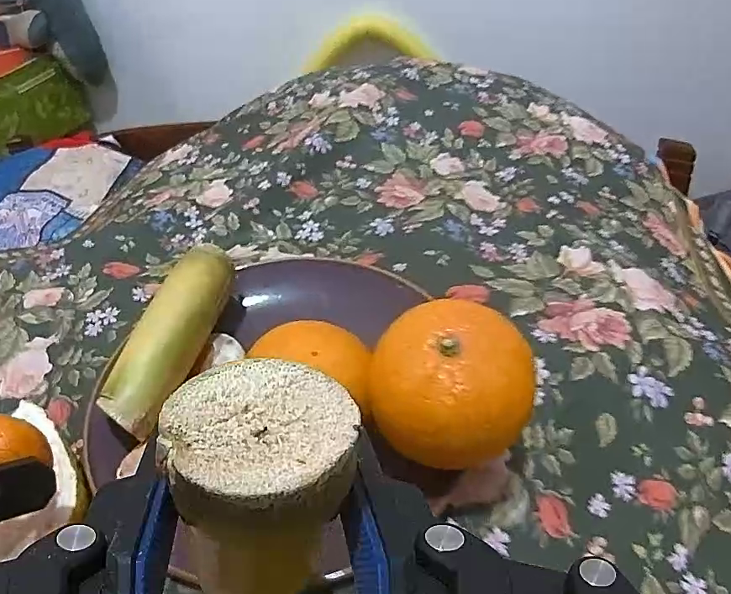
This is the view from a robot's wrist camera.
Can you tell if point (380,322) is more than 10 cm away from the camera? Return JSON.
Answer:
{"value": true}
Can you see whether point (337,377) or point (414,118) is farther from the camera? Return JSON.
Answer:
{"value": "point (414,118)"}
Say the depth of point (32,402). Use cm. Round it. Return JSON.
Answer:
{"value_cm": 25}
Along the viewing direction, how far away is point (195,203)? Use cm. Round it. Return JSON.
Answer:
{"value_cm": 47}
How far apart are point (195,203) and point (58,503) in real space, point to point? Use cm. Round it. Return JSON.
Answer:
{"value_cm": 34}
Of point (123,471) and point (58,503), which has the smaller depth? Return JSON.
Answer:
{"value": "point (58,503)"}
Determine the distance from point (380,322) to point (123,471). Use cm. Round it. Return JSON.
Answer:
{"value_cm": 15}
